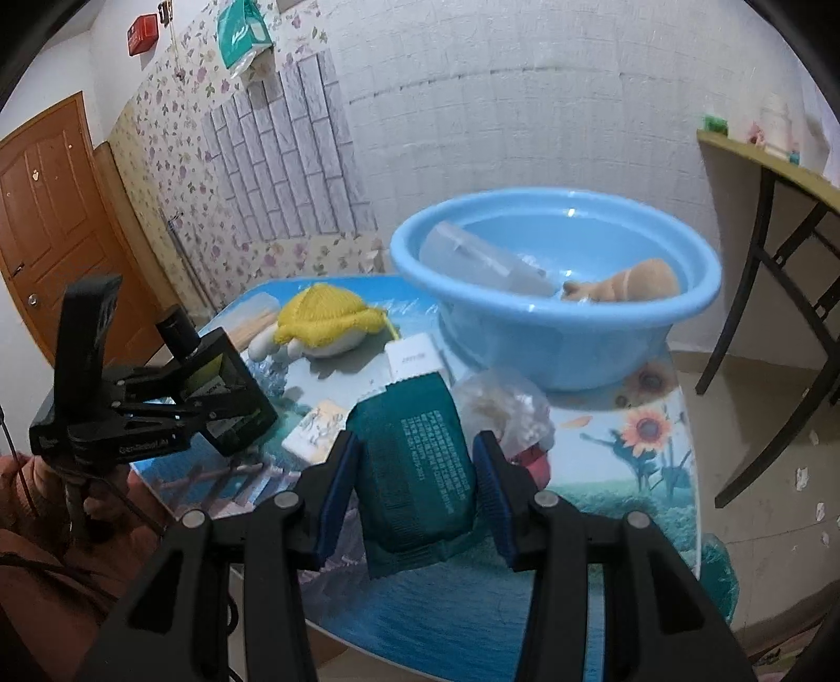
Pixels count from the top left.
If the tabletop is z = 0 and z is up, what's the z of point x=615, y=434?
0 millimeters.
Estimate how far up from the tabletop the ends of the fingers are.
62 millimeters.
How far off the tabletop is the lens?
171 millimeters.
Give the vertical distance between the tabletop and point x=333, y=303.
56 millimeters.
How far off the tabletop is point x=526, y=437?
33 millimeters.
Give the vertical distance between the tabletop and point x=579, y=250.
39 millimeters.
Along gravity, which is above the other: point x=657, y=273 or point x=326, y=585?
Point x=657, y=273.
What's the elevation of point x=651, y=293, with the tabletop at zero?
77 millimeters.
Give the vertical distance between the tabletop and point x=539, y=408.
42 millimeters.
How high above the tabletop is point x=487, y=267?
96 millimeters.
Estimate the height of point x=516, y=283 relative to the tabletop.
87 millimeters.
